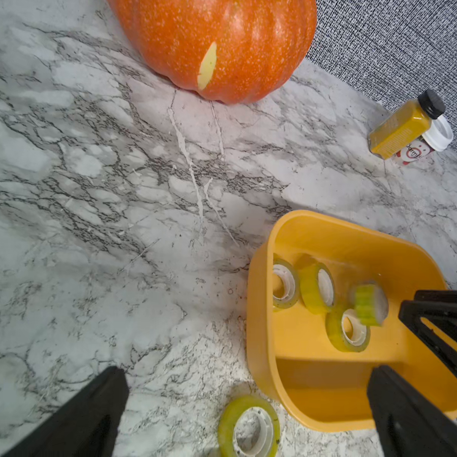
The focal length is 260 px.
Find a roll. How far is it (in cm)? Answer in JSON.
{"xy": [248, 403], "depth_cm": 20.2}
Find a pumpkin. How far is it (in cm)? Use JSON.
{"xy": [228, 50], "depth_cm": 23.0}
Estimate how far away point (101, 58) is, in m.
0.265
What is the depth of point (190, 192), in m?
0.258
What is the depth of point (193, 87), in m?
0.271
